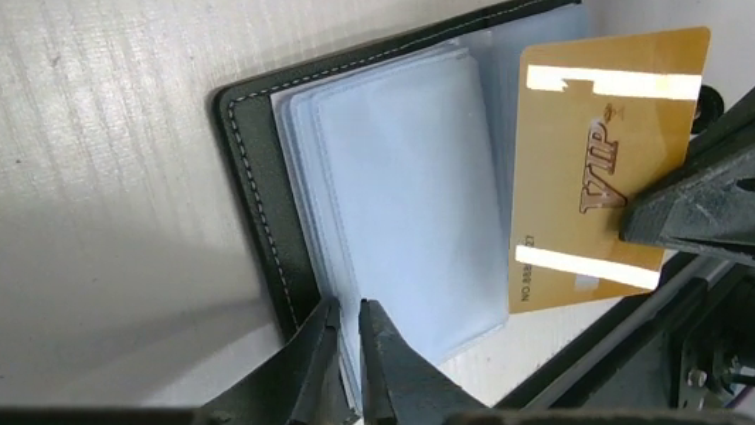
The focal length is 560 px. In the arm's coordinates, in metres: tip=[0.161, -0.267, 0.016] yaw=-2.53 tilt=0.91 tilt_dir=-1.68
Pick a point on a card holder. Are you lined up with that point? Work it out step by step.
Card holder: pixel (364, 208)
Going straight down, the gripper lands at: (346, 310)
Gap right in the image ≈ 0.003 m
Gap up in the image ≈ 0.027 m
Image right, in the arm's axes = (cos(yaw), sin(yaw)) = (cos(-2.53), sin(-2.53)) = (-0.819, -0.574)
Image up, in the arm's axes = (-sin(yaw), cos(yaw)) = (0.574, -0.819)
Move = gap right × image right + gap up × image up = 0.003 × (-0.819, -0.574) + 0.027 × (0.574, -0.819) = (0.013, -0.024) m
Goal = tip + move = (0.161, -0.267) + (0.013, -0.024) = (0.174, -0.291) m
Length of the move = √(0.013² + (-0.024)²) = 0.027 m
Lined up (within 0.02 m)? 0.027 ≥ 0.02, so no
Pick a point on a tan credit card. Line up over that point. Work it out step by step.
Tan credit card: pixel (606, 111)
Going straight down, the gripper lands at: (346, 310)
Gap right in the image ≈ 0.065 m
Gap up in the image ≈ 0.051 m
Image right, in the arm's axes = (cos(yaw), sin(yaw)) = (cos(-2.53), sin(-2.53)) = (-0.819, -0.574)
Image up, in the arm's axes = (-sin(yaw), cos(yaw)) = (0.574, -0.819)
Move = gap right × image right + gap up × image up = 0.065 × (-0.819, -0.574) + 0.051 × (0.574, -0.819) = (-0.024, -0.079) m
Goal = tip + move = (0.161, -0.267) + (-0.024, -0.079) = (0.137, -0.346) m
Length of the move = √((-0.024)² + (-0.079)²) = 0.083 m
Lined up already (within 0.02 m)? 0.083 ≥ 0.02, so no
